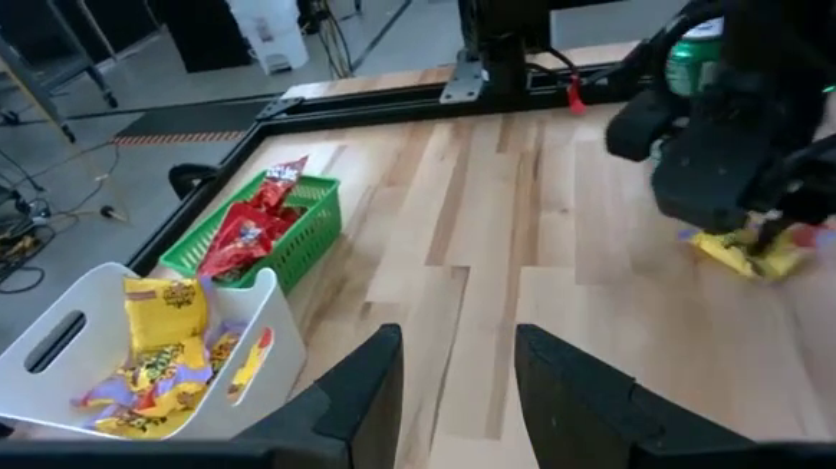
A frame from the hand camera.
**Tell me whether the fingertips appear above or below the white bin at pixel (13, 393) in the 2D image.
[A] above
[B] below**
[A] above

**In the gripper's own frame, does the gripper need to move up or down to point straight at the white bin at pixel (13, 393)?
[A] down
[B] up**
[A] down

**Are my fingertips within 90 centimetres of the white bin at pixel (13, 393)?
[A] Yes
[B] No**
[A] Yes

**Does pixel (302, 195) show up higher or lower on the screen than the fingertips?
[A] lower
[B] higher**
[B] higher

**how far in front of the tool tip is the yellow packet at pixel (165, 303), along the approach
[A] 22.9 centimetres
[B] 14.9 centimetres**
[A] 22.9 centimetres

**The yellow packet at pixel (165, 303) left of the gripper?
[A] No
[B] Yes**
[B] Yes

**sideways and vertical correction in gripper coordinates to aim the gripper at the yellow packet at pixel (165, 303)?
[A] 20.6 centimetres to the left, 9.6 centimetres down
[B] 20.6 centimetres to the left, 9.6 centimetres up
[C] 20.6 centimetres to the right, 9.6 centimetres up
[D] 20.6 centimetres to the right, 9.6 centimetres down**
[A] 20.6 centimetres to the left, 9.6 centimetres down

